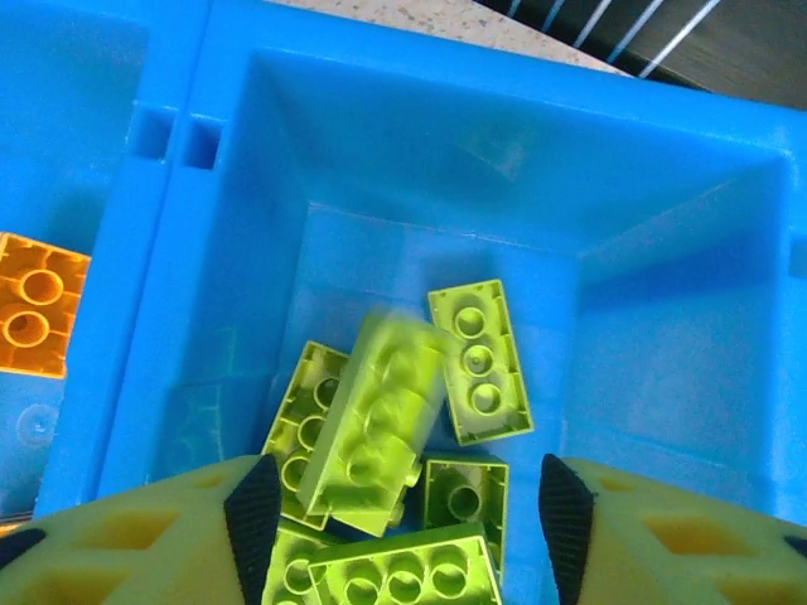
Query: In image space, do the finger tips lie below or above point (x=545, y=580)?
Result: Above.
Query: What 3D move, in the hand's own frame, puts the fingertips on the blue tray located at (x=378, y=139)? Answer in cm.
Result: Left by 1.0 centimetres, up by 5.0 centimetres, forward by 8.0 centimetres.
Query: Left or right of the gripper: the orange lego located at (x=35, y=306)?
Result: Left.
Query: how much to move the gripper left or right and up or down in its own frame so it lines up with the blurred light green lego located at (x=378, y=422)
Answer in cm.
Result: Left by 1.0 centimetres, down by 3.6 centimetres.
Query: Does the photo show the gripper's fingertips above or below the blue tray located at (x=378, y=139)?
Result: Below.
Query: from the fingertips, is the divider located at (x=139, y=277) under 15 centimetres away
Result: Yes.
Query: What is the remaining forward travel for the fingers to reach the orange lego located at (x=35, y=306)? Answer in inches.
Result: 3.5 inches.
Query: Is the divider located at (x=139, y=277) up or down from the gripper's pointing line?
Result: Up.
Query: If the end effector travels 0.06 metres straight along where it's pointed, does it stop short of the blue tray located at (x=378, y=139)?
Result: Yes.
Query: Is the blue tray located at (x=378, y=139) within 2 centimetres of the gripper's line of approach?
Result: No.
